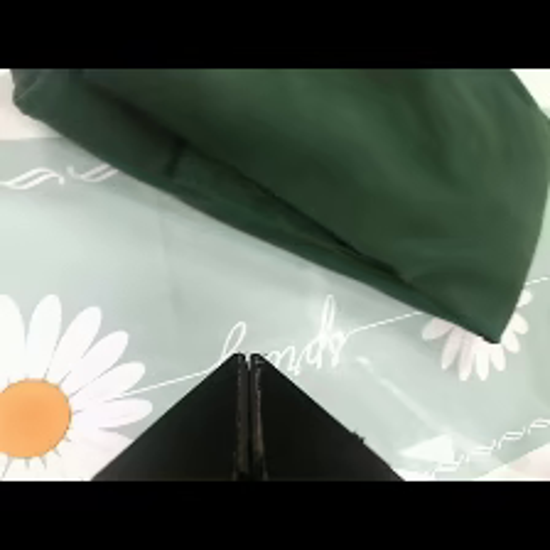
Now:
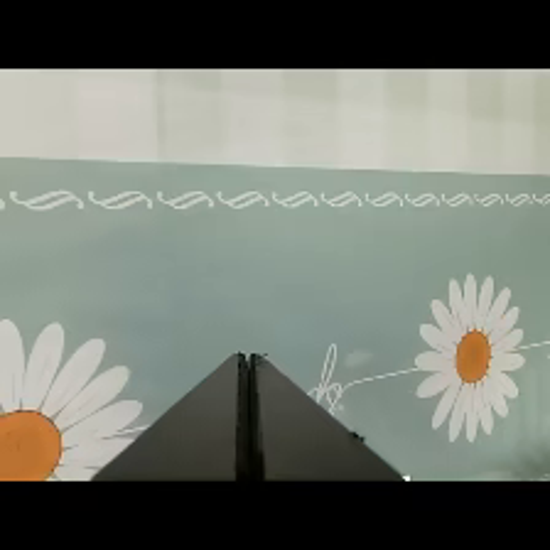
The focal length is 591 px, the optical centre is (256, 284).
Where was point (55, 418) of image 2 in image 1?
[60, 385]
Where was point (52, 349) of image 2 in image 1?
[51, 320]
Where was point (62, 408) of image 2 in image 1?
[66, 375]
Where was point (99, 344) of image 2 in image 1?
[96, 312]
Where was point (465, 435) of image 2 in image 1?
[476, 374]
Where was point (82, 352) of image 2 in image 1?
[80, 320]
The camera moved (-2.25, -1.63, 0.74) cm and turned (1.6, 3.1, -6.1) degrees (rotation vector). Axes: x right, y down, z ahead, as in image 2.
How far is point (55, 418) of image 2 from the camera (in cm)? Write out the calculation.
Match in image 1: (60, 385)
Lens distortion: small
Without the rotation = (60, 385) rotated by (-1.6, -3.1, 6.1) degrees = (12, 381)
Disparity in x = 12 - 55 = -43 px
Pixels from centre = 12 - 256 = -244 px
Depth = (focal length * move right - pixels from centre * move ahead) / disparity = (591 * (-2.25) - (-244) * 0.74) / (-43) = (-1329.75 - (-180.56)) / (-43) = -1149.19 / (-43) = 26.7 cm
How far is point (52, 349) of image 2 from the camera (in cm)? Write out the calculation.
Match in image 1: (51, 320)
Lens distortion: small
Without the rotation = (51, 320) rotated by (-1.6, -3.1, 6.1) degrees = (11, 313)
Disparity in x = 11 - 52 = -41 px
Pixels from centre = 11 - 256 = -245 px
Depth = (focal length * move right - pixels from centre * move ahead) / disparity = (591 * (-2.25) - (-245) * 0.74) / (-41) = (-1329.75 - (-181.3)) / (-41) = -1148.45 / (-41) = 28.0 cm
